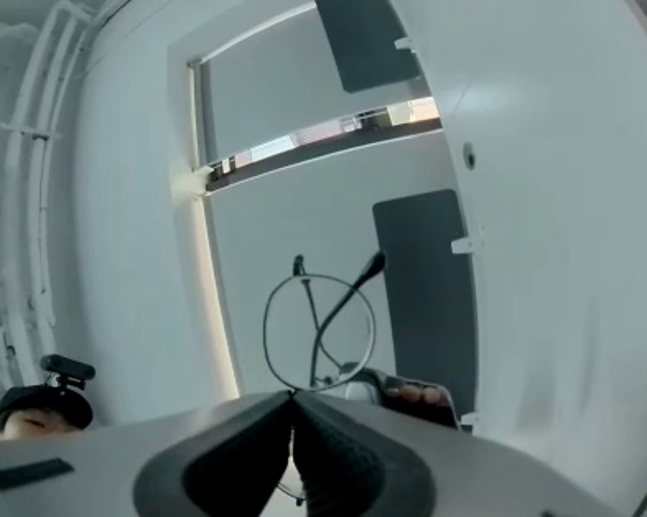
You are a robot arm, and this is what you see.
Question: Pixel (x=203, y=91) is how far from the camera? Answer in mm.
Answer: 1031 mm

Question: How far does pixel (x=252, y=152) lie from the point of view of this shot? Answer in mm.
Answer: 1016 mm

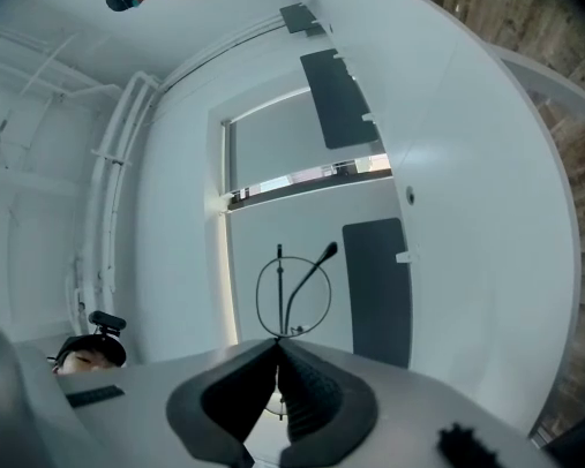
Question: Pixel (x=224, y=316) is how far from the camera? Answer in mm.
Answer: 948 mm

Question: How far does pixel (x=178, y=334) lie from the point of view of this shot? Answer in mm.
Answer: 950 mm

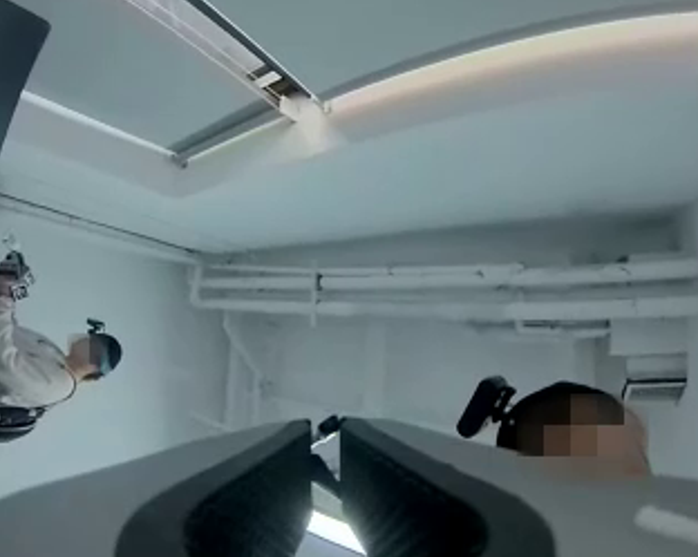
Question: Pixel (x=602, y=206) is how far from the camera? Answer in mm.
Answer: 1267 mm

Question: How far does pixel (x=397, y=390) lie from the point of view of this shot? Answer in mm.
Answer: 2256 mm

